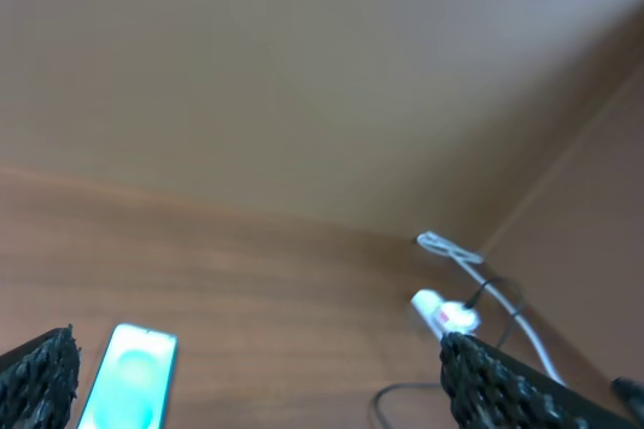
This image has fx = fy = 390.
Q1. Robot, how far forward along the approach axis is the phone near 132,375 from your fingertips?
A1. Something like 20.6 cm.

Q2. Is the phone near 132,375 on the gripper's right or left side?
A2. Looks like left.

